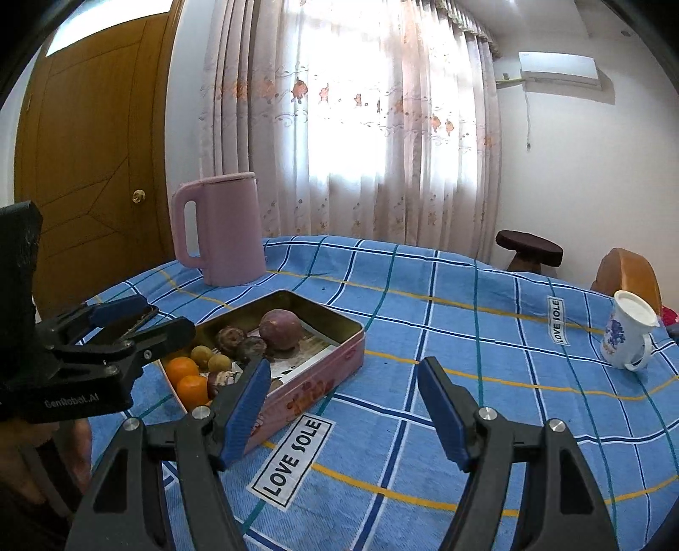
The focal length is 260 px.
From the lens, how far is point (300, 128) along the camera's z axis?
99.3 cm

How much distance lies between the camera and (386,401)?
23.9cm

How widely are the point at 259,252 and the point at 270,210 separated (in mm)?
664

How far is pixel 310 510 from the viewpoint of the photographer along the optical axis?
13.8 cm

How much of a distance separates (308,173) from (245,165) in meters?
0.300

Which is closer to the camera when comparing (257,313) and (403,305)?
(257,313)

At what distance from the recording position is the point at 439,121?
1.423m

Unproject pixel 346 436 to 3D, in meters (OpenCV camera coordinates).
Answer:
(0.003, 0.126, 0.203)

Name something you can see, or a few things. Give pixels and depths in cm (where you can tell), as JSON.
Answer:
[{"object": "dark stool", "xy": [531, 250], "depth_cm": 157.0}, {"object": "tin", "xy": [323, 373], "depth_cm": 23.3}, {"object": "white printed mug", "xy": [628, 331]}]

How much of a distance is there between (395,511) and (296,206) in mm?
1175

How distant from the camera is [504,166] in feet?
6.391

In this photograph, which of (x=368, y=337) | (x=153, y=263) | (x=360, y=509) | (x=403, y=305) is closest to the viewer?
(x=360, y=509)

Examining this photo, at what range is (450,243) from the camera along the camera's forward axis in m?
2.017

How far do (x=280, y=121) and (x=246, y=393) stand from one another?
1206 millimetres

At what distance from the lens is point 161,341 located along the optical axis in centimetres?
11.7

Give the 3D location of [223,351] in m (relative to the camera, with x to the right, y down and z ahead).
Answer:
(-0.139, 0.070, 0.278)

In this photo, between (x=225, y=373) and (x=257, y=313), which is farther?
(x=257, y=313)

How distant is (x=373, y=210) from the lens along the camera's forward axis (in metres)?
1.420
